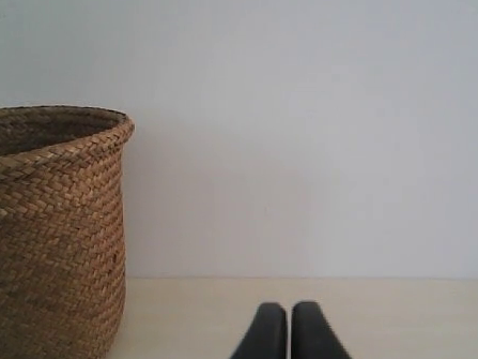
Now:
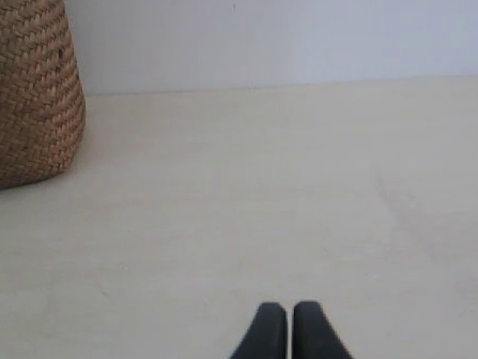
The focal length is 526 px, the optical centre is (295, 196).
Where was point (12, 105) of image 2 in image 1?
[67, 306]
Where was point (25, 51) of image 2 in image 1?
[87, 261]
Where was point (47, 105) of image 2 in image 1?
[96, 304]
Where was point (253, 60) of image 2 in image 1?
[278, 255]
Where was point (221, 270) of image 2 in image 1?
out of view
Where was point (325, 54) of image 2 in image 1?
[343, 253]
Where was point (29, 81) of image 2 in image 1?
[85, 285]
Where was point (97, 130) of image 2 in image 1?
[132, 317]
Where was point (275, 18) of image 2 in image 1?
[300, 223]
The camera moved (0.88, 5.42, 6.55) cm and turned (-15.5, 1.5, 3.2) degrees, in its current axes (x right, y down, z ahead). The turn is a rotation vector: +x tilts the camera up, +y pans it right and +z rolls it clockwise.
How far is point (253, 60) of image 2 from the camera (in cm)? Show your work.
Match in image 1: (278, 255)
Lens distortion: small
With the camera's turn undone = (278, 255) rotated by (15.5, -1.5, -3.2) degrees = (263, 113)
Disparity in y = 113 - 60 = 53 px
Pixels from centre = 113 - 196 = -83 px
Depth = (focal length · move down - pixels from centre · move ahead) / disparity = (526 · 5.42 - (-83) · 6.55) / 53 = (2850.92 - (-543.65)) / 53 = 3394.57 / 53 = 64.0 cm
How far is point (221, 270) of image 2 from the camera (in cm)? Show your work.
Match in image 1: out of view, so can't triangulate
Depth by eye ≈ 38.9 cm
